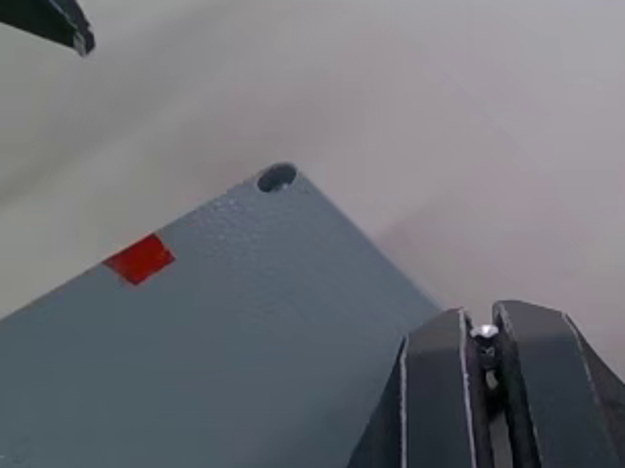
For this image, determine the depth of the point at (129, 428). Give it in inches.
4.3
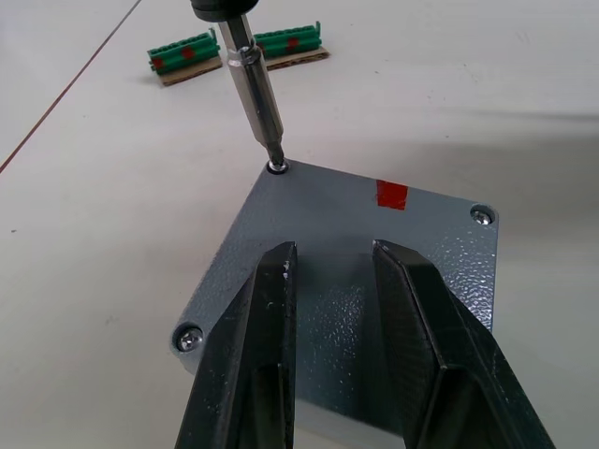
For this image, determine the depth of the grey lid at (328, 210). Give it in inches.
4.4
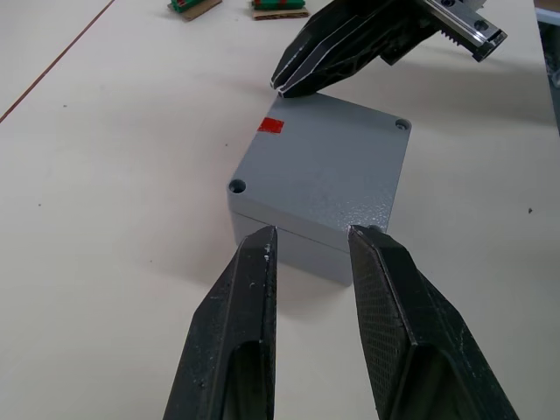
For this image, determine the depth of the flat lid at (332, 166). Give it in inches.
6.0
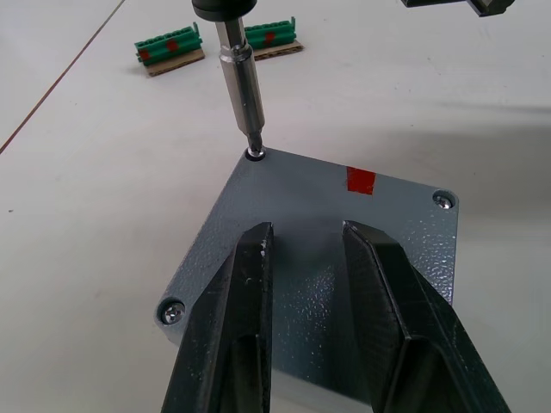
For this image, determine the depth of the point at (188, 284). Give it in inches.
3.8
